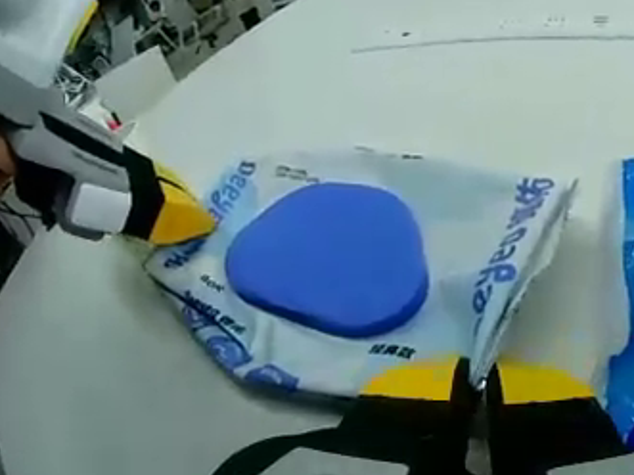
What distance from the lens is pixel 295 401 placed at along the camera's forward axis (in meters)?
0.166

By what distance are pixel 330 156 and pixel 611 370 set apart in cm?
18.9

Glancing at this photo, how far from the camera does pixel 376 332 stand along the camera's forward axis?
15.3 centimetres

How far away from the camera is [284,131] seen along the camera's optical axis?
34.0cm

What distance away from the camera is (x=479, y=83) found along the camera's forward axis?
0.856 feet

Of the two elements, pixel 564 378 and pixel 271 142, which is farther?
pixel 271 142

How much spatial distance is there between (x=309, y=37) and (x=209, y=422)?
1.708 feet

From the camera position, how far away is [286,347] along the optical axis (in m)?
0.171

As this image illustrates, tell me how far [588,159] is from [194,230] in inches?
9.00

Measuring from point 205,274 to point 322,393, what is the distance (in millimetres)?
110

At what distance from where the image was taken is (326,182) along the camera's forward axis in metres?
0.219

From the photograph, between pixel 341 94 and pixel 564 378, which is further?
pixel 341 94

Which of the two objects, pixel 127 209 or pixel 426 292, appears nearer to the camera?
pixel 426 292

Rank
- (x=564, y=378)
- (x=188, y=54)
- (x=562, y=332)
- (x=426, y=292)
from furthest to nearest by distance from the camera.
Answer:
(x=188, y=54)
(x=426, y=292)
(x=562, y=332)
(x=564, y=378)

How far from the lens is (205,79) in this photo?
64.0 centimetres

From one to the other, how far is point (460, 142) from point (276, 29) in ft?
1.939

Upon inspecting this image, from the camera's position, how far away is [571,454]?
0.058 metres

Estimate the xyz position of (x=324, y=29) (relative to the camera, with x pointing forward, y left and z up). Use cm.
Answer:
(54.5, 0.6, 29.9)

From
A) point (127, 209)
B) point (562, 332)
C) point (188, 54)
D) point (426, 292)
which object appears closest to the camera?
point (562, 332)

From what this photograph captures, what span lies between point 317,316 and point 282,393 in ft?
0.130

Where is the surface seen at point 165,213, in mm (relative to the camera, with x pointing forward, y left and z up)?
(226, 90, 10)

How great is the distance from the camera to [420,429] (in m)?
0.078

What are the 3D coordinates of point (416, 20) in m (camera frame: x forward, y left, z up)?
(0.413, -0.103, 0.252)
